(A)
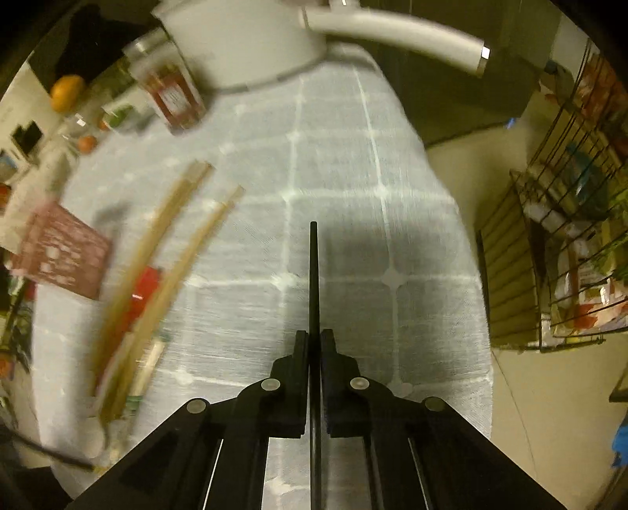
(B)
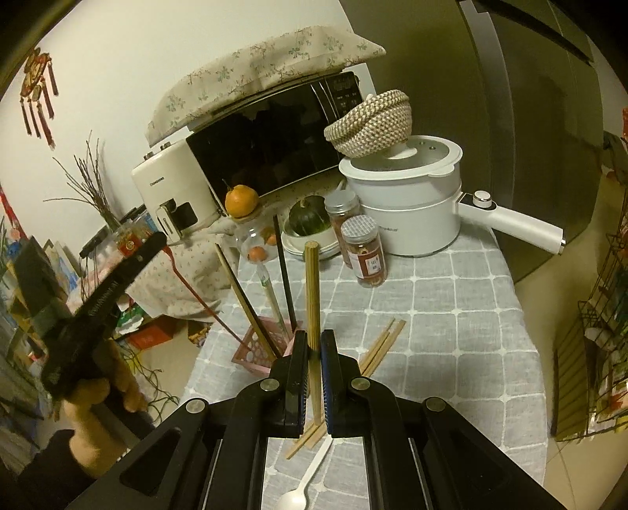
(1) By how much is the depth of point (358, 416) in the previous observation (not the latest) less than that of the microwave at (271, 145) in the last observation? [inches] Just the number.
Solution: 18.0
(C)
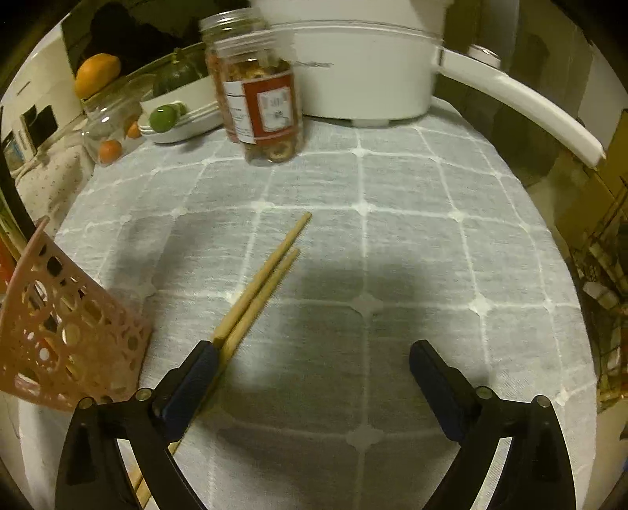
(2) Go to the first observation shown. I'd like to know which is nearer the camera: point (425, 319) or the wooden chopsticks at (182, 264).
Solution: point (425, 319)
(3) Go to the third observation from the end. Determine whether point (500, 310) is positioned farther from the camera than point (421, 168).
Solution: Yes
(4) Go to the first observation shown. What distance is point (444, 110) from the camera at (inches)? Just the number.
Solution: 17.7
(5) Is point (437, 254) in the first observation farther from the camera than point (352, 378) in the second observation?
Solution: Yes
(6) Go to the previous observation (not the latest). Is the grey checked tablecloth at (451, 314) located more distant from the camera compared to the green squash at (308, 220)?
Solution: No
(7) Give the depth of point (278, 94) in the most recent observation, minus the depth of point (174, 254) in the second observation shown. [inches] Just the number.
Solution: -20.7
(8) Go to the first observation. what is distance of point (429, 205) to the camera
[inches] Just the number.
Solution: 6.5
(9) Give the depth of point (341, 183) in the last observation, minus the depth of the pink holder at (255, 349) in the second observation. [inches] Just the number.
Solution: -5.7
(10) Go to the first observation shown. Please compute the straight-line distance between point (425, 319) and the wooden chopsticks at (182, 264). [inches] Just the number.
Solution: 7.0
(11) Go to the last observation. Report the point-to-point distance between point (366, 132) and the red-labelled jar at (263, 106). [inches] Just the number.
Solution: 4.6
